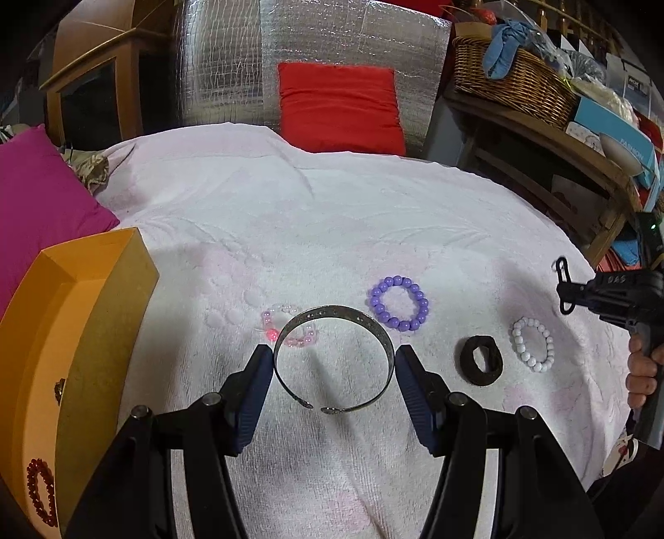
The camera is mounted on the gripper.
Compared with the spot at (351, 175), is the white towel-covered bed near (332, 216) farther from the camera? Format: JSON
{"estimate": false}
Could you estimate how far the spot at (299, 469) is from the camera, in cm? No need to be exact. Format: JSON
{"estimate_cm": 13}
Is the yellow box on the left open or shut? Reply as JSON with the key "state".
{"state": "open"}
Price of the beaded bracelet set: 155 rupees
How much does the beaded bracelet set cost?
The beaded bracelet set costs 155 rupees.
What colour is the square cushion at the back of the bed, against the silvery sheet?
Red
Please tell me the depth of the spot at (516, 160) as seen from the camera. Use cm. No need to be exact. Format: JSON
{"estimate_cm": 76}
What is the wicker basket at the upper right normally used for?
It is normally used for storing or carrying things.
